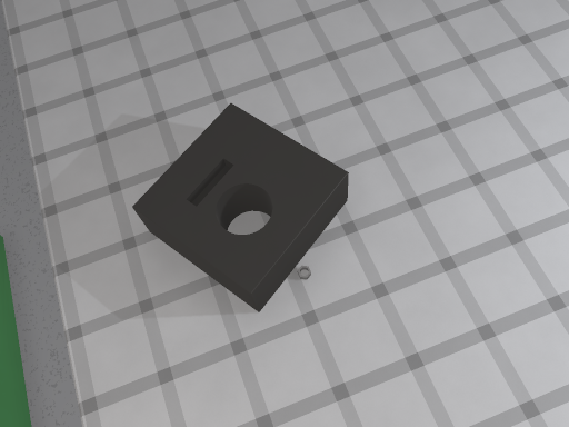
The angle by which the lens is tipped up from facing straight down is 27 deg.
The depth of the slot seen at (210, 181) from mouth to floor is 0.4 in.
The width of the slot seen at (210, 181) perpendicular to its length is 0.4 in.
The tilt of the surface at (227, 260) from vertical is 90 deg.
